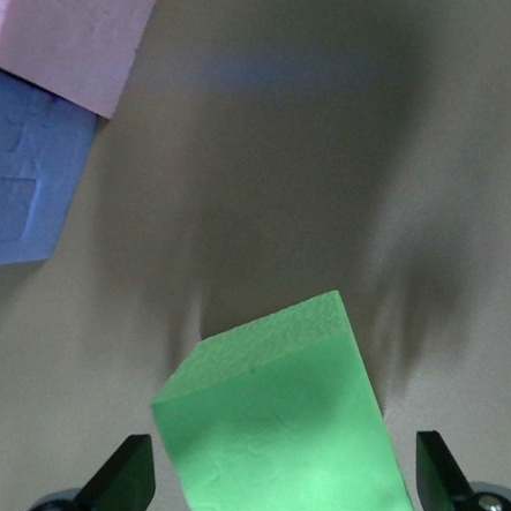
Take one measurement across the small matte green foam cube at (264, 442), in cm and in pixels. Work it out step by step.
True size ≈ 5.7 cm
Endpoints: (179, 472), (376, 404)
Apparent size = √((376 - 179)² + (472 - 404)²) = 208 px
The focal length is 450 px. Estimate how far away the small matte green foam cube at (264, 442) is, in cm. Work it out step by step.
Distance from the camera = focal length × true size / apparent size = 450 × 5.7 / 208 = 12.3 cm
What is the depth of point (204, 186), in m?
0.171
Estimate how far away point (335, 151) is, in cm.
17.0
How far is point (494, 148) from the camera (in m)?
0.170
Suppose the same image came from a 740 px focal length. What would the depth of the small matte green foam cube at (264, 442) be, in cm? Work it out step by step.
Distance from the camera = focal length × true size / apparent size = 740 × 5.7 / 208 = 20.3 cm
